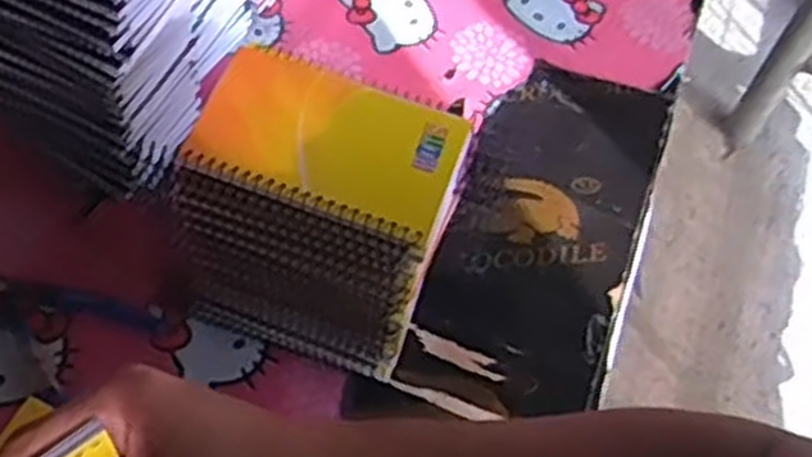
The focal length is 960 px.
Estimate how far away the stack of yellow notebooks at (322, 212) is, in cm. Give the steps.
Opposite edges: (354, 78), (260, 339)
True size: about 16.2 cm
Apparent size = sqrt((354 - 260)^2 + (339 - 78)^2) = 277 px
Distance from the camera = focal length * true size / apparent size = 960 * 16.2 / 277 = 56.1 cm
